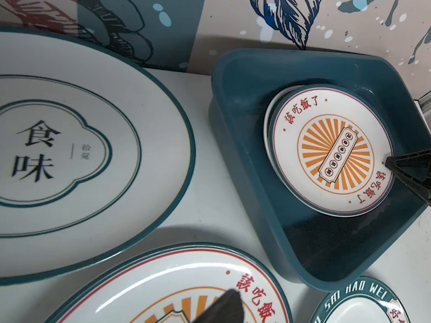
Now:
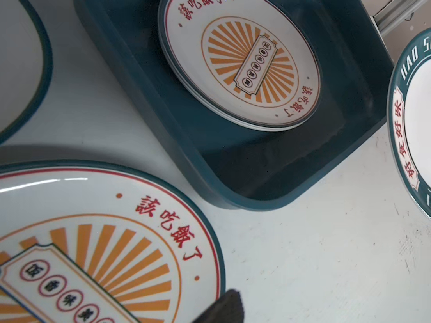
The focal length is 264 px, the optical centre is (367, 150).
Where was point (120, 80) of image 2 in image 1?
[237, 176]
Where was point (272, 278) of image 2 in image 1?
out of view
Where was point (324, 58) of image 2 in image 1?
hidden
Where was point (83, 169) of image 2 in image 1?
[209, 250]
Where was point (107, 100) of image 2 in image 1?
[225, 190]
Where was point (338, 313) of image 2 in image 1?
out of view
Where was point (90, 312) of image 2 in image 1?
out of view
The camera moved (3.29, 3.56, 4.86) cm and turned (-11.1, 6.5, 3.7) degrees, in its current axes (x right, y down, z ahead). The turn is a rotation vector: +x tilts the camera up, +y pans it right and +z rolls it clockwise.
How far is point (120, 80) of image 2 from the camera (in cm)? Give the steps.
Match in image 1: (237, 176)
Lens distortion: small, but non-square pixels can throw off triangulation
Depth by eye ≈ 21.4 cm
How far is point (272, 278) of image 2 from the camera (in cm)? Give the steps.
Match in image 1: out of view, so can't triangulate
Depth by eye ≈ 26.3 cm
